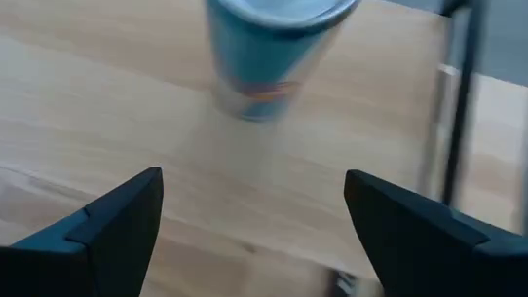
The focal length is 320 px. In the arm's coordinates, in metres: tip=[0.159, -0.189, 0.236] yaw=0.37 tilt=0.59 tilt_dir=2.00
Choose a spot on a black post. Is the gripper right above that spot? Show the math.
Black post: pixel (460, 97)
Spot straight below the gripper: (255, 190)
Gap right in the picture ≈ 0.127 m
Gap up in the picture ≈ 0.056 m
Picture right, in the arm's axes = (cos(yaw), sin(yaw)) = (cos(0.37), sin(0.37)) = (0.932, 0.362)
Picture up, in the arm's axes = (-sin(yaw), cos(yaw)) = (-0.362, 0.932)
Move = gap right * picture right + gap up * picture up = 0.127 * (0.932, 0.362) + 0.056 * (-0.362, 0.932) = (0.098, 0.098) m
Target = tip + move = (0.159, -0.189) + (0.098, 0.098) = (0.257, -0.091) m
Length of the move = sqrt(0.098^2 + 0.098^2) = 0.139 m
Lined up (within 0.02 m)? 0.139 >= 0.02, so no
